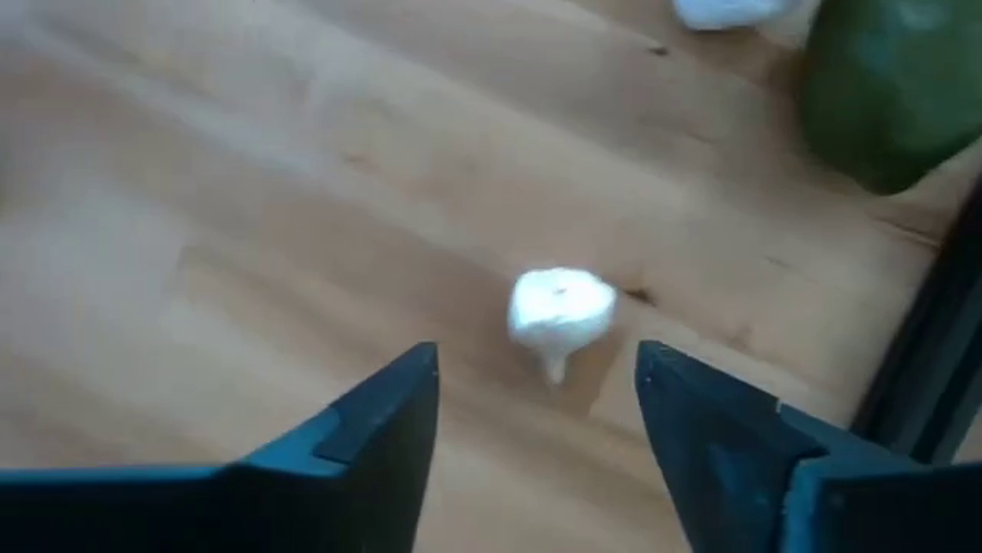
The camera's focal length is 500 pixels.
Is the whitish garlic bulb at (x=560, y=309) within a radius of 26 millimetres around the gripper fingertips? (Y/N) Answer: N
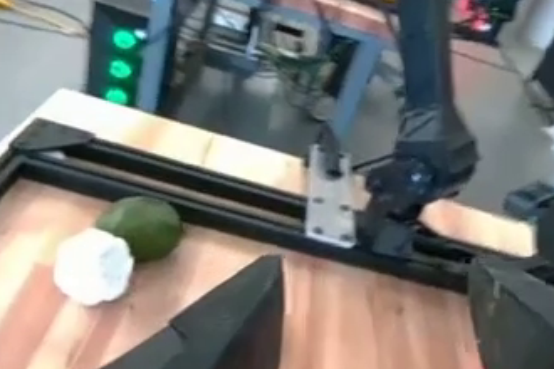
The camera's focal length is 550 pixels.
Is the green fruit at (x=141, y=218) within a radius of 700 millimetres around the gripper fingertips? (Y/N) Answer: Y
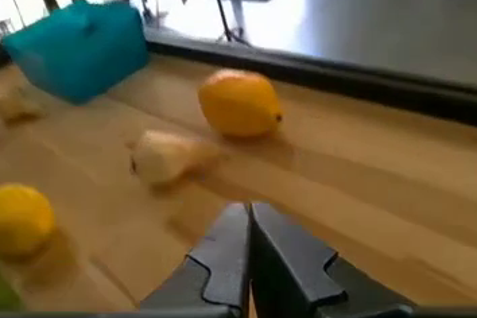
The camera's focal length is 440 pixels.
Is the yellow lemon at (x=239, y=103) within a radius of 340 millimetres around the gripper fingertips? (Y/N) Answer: Y
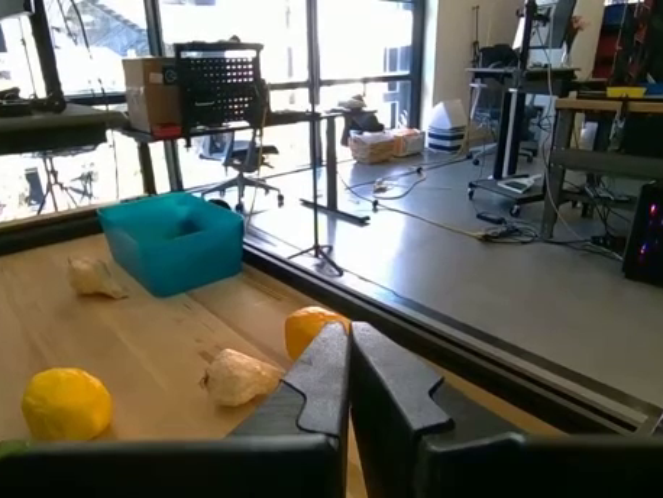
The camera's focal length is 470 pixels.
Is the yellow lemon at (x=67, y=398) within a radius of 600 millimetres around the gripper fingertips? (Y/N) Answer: Y
